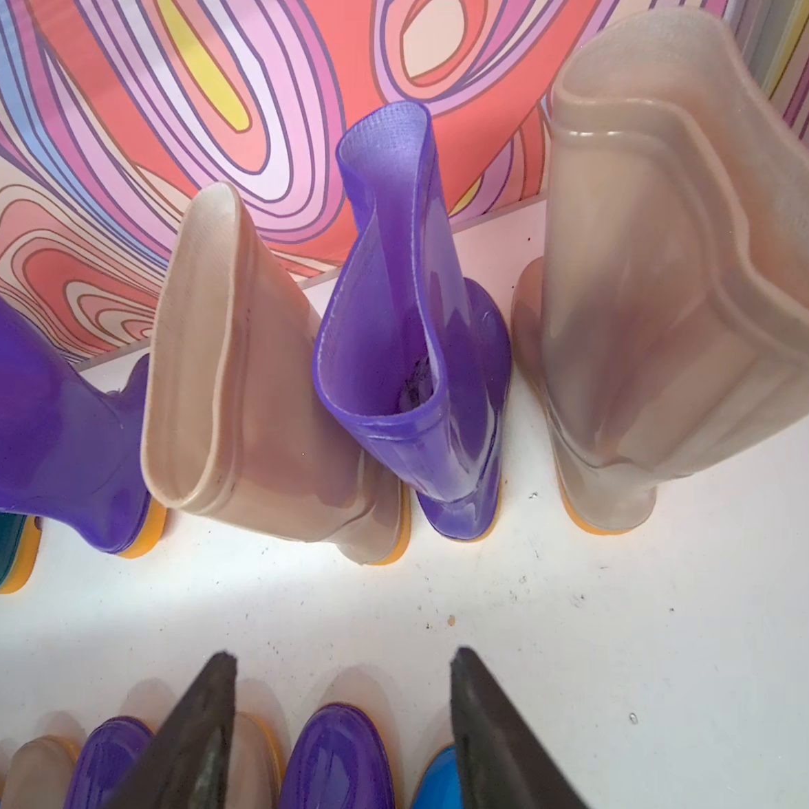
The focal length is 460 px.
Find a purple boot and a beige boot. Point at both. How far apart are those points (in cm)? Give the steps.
Purple boot: at (337, 789), depth ≈ 30.4 cm
Beige boot: at (718, 290), depth ≈ 14.5 cm
Offset in the image plane ≈ 29.4 cm
Depth offset = 30.4 - 14.5 = 15.9 cm
Total distance = √(offset in the image plane² + depth offset²) = √(29.4² + 15.9²) = 33.4 cm
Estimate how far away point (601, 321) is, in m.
0.24
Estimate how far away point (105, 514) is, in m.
0.46
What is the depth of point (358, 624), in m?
0.40
